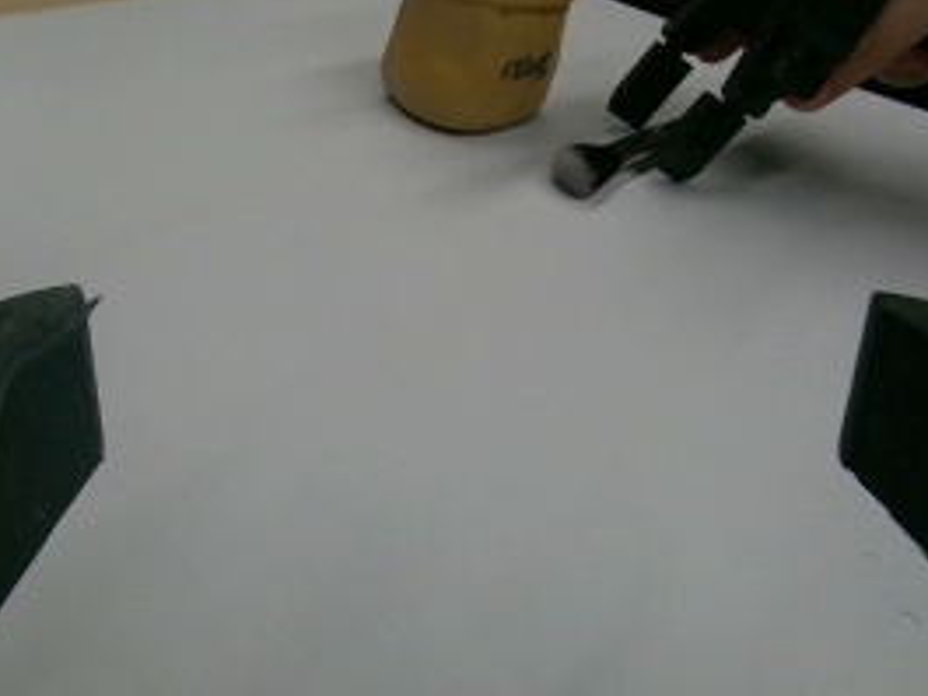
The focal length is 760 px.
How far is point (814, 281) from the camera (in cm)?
29.7
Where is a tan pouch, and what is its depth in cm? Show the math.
Position in the image: (471, 54)
Opposite edges: (400, 10), (558, 54)
Apparent size = sqrt((558 - 400)^2 + (54 - 10)^2) = 164 px
Physical size: about 7.5 cm
Depth = focal length * physical size / apparent size = 760 * 7.5 / 164 = 34.8 cm
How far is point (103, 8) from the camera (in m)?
0.42
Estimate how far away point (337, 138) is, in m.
0.34
